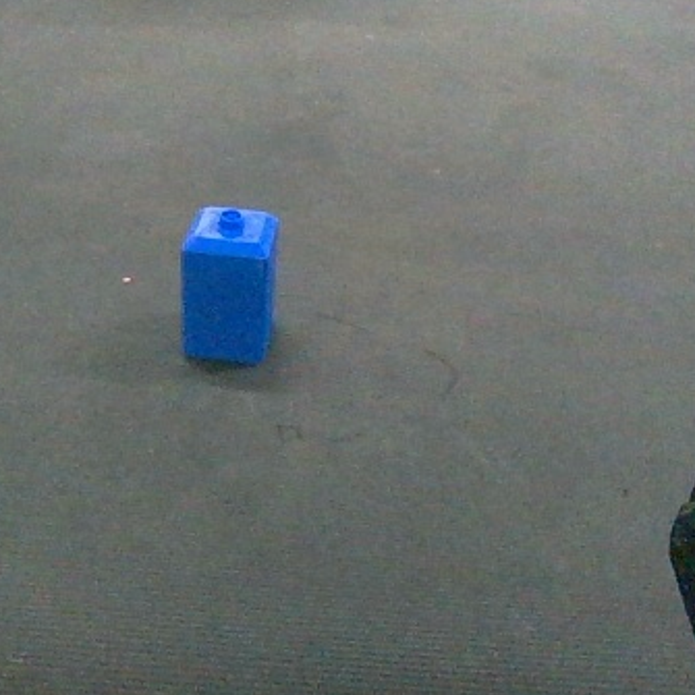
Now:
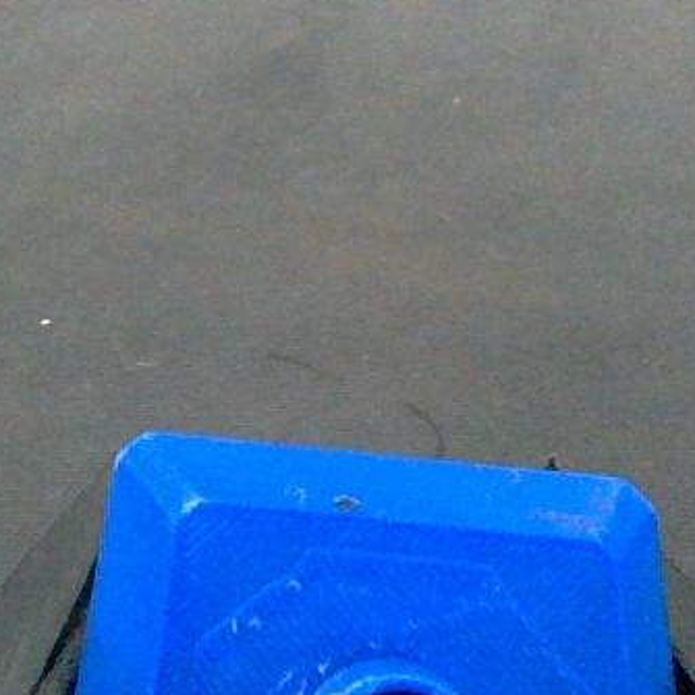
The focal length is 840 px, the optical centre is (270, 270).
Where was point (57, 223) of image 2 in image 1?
[121, 216]
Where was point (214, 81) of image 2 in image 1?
[238, 137]
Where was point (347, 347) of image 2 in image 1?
[375, 313]
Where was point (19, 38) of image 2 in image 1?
[58, 88]
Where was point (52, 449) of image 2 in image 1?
[149, 359]
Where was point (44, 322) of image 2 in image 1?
[126, 279]
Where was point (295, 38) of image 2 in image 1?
[300, 116]
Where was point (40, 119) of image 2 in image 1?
[90, 146]
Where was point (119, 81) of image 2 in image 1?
[155, 128]
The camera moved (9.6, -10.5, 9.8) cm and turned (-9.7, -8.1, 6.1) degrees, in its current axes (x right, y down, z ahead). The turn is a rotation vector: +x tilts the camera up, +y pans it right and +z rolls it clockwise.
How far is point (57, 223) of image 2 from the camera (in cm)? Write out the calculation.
Same point in image 1: (121, 216)
Lens distortion: small
Without the rotation = (121, 216) rotated by (9.7, 8.1, -6.1) degrees = (227, 82)
Disparity in x = 227 - 57 = 170 px
Pixels from centre = 227 - 270 = -43 px
Depth = (focal length * move right - pixels from centre * move ahead) / disparity = (840 * 9.6 - (-43) * 9.8) / 170 = (8064 - (-421.4)) / 170 = 8485.4 / 170 = 49.9 cm
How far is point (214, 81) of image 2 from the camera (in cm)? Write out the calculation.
Same point in image 1: (238, 137)
Lens distortion: small
Without the rotation = (238, 137) rotated by (9.7, 8.1, -6.1) degrees = (336, -17)
Disparity in x = 336 - 214 = 122 px
Pixels from centre = 336 - 270 = 66 px
Depth = (focal length * move right - pixels from centre * move ahead) / disparity = (840 * 9.6 - 66 * 9.8) / 122 = (8064 - 646.8) / 122 = 7417.2 / 122 = 60.8 cm
